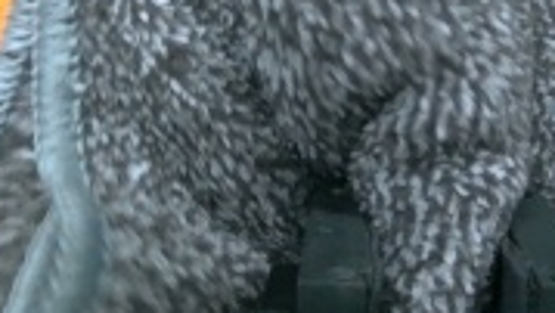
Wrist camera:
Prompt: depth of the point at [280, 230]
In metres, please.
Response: about 0.094 metres

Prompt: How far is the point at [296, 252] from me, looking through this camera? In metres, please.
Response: about 0.094 metres

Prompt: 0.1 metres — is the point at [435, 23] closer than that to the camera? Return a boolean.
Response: true

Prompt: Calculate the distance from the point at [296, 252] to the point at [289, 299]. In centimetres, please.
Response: about 1.1 centimetres

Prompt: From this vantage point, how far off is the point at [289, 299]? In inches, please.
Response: about 3.3 inches

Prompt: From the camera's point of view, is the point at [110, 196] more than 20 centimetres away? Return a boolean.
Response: false

